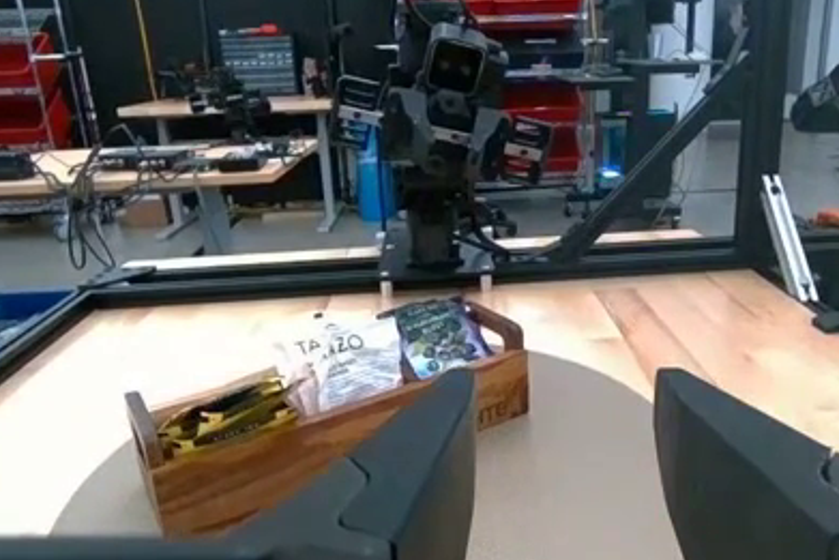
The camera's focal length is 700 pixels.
I need to line up with the wooden box located at (x=211, y=488). How far sideways? Tell me briefly.
16.7 cm left or so.
Give me the range from the camera to the wooden box located at (x=211, y=488). Answer in a sentence.
It's roughly 36.6 cm from the lens.
